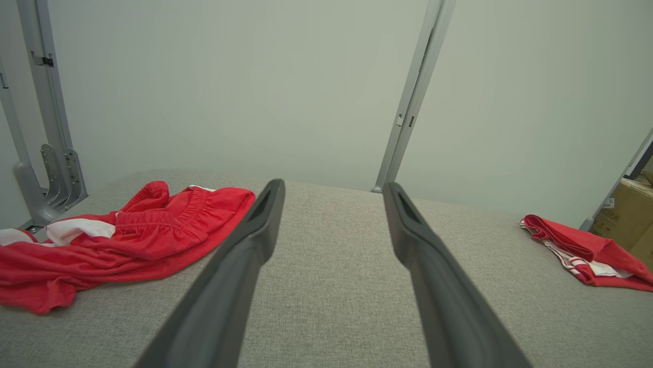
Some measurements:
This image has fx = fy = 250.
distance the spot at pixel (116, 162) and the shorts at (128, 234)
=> In the real scene, the spot at pixel (116, 162) and the shorts at (128, 234) are separated by 53.2 cm, point to point.
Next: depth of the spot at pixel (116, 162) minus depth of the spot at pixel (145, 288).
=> The front-to-back separation from the spot at pixel (145, 288) back to the spot at pixel (116, 162) is 39.9 cm.
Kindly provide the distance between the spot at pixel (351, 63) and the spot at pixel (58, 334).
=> The distance from the spot at pixel (351, 63) to the spot at pixel (58, 334) is 68.1 cm.
